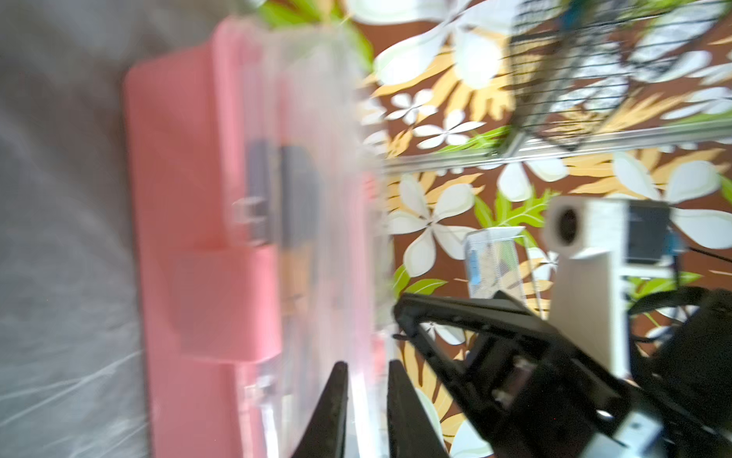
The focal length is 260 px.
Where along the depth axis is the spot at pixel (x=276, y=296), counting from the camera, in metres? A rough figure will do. 0.13 m
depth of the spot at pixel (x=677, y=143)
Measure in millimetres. 608 mm
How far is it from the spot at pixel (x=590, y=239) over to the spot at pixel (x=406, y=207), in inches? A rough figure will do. 23 in
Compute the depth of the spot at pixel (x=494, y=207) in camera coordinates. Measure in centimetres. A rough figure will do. 66 cm
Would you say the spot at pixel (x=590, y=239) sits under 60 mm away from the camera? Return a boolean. false
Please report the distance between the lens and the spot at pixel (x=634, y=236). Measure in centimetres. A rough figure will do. 13 cm
